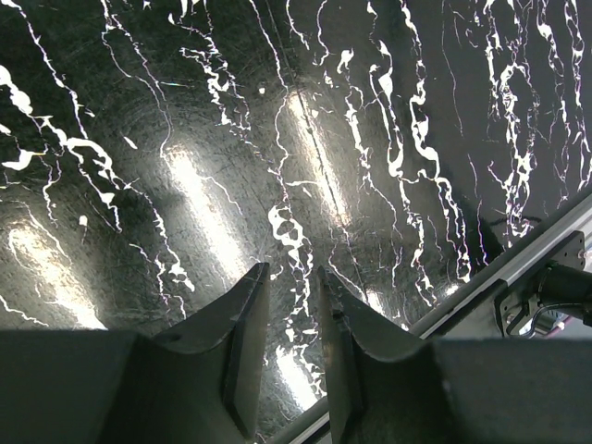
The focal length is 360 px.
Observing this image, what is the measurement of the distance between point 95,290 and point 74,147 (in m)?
0.10

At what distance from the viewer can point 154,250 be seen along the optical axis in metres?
0.26

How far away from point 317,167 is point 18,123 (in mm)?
206

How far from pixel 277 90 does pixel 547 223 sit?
435 millimetres

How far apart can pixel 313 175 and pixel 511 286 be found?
34.1 cm

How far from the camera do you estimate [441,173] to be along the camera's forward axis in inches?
14.91

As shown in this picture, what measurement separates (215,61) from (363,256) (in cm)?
21.4

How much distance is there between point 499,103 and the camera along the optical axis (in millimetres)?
400

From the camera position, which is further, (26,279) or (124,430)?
(26,279)

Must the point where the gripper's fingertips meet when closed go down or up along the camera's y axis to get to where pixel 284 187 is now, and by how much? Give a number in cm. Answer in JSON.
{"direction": "up", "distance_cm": 5.1}

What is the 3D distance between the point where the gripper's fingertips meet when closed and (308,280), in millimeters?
180

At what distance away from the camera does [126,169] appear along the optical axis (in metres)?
0.24

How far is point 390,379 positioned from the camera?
0.05 meters

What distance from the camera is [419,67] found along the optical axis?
33.9cm

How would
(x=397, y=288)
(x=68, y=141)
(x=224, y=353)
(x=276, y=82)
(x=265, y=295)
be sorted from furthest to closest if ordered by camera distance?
(x=397, y=288) > (x=276, y=82) > (x=68, y=141) > (x=265, y=295) > (x=224, y=353)

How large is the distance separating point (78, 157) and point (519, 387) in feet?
0.84

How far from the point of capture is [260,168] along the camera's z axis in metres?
0.28

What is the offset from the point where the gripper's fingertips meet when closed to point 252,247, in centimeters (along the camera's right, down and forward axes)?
(-3.5, -0.1, 14.4)

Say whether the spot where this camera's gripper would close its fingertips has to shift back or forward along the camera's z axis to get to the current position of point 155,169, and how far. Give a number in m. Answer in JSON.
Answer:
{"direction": "forward", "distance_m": 0.099}

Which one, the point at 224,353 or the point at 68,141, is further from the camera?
the point at 68,141

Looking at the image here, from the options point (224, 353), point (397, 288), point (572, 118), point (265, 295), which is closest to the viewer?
point (224, 353)

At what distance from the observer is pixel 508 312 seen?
18.69 inches

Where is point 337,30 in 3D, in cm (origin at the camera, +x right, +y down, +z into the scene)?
(3.2, -15.9, 29.2)

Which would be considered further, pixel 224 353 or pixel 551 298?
pixel 551 298

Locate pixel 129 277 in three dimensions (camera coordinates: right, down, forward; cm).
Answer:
(-11.9, 3.6, 25.3)

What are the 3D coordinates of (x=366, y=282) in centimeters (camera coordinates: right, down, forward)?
(6.9, 5.7, 35.9)

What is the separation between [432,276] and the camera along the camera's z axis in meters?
0.40
